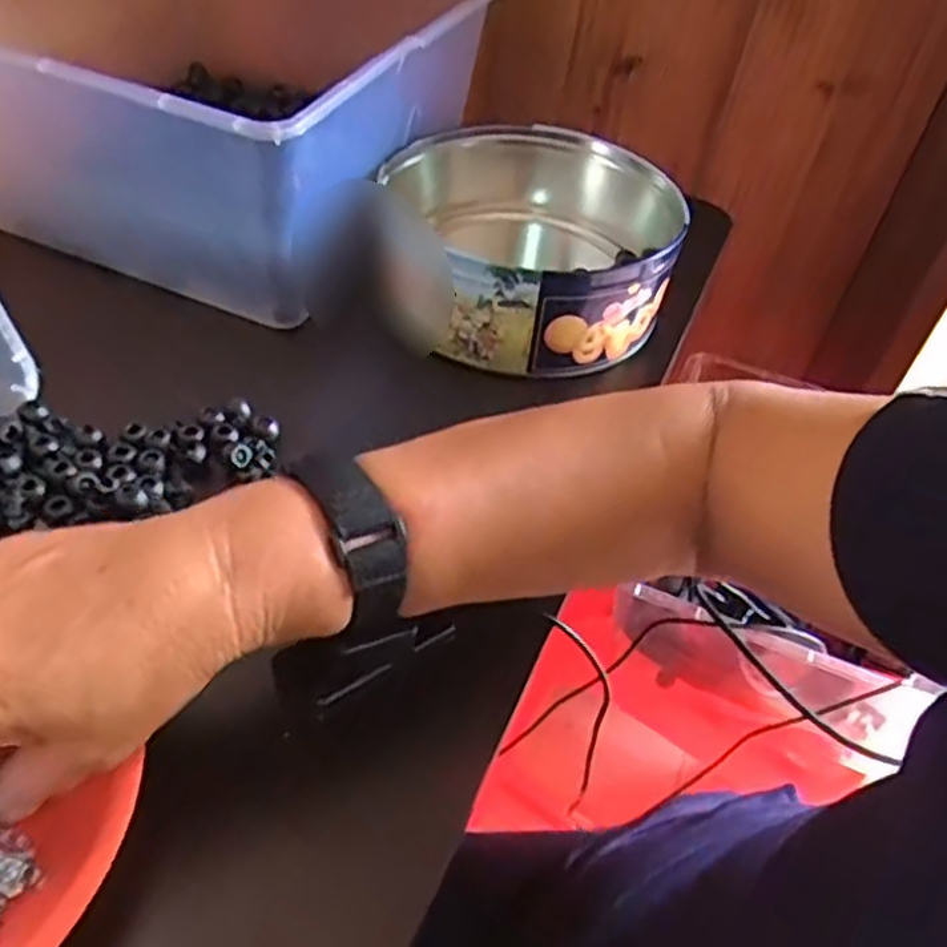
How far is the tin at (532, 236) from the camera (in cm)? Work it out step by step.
Edges: (378, 182), (676, 184)
Physical size ≈ 19.7 cm
Size in pixels = sqrt((676 - 378)^2 + (184 - 182)^2) = 298 px
Focal length ≈ 820 px
Depth = focal length * physical size / size in pixels = 820 * 19.7 / 298 = 54.2 cm
